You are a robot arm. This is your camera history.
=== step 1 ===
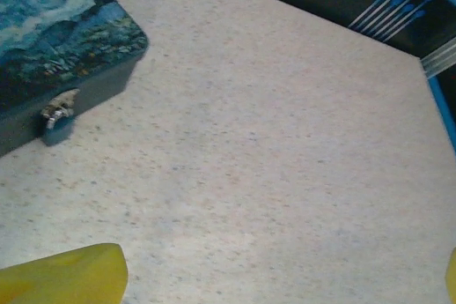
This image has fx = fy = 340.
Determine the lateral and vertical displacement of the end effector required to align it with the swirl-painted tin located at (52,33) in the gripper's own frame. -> Left by 17.2cm, then up by 2.8cm
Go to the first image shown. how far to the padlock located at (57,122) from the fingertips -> 25.4cm
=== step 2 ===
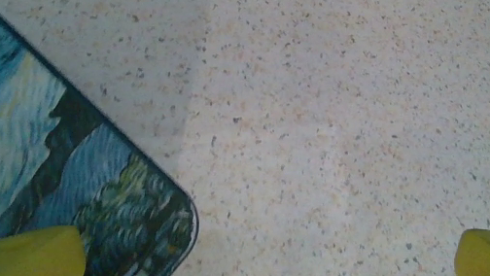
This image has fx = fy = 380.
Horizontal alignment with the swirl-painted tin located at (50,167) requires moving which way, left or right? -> Left
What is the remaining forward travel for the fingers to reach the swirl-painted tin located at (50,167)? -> 2.4cm
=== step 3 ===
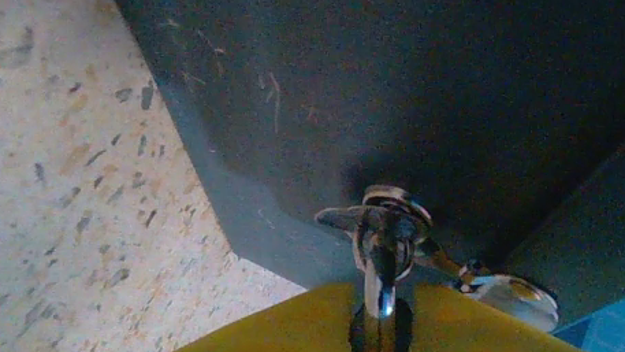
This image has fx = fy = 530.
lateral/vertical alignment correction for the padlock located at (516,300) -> Right by 2.2cm, then up by 0.7cm
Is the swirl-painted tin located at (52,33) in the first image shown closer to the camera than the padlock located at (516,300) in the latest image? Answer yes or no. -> No
